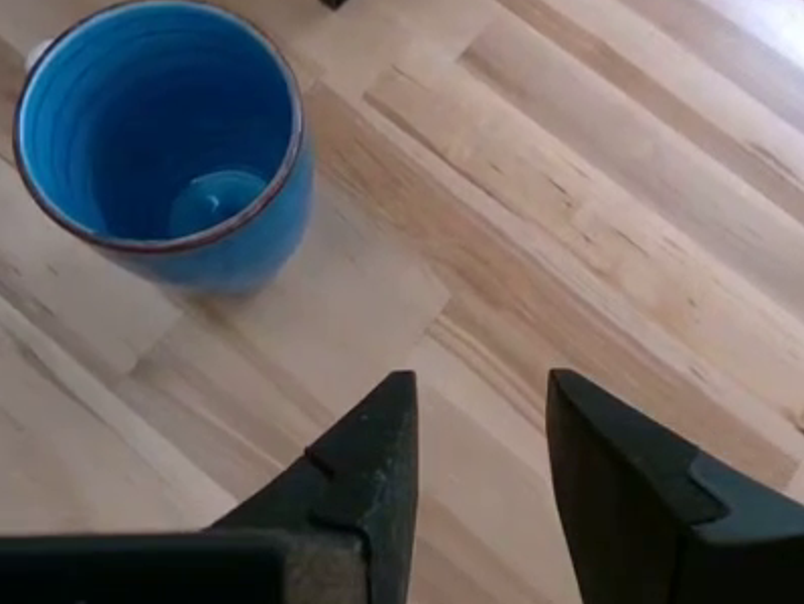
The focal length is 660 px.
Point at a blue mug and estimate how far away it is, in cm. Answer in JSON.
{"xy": [158, 136], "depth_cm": 25.9}
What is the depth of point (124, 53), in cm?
21.9
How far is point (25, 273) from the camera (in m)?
0.288
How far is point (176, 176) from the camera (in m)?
0.286
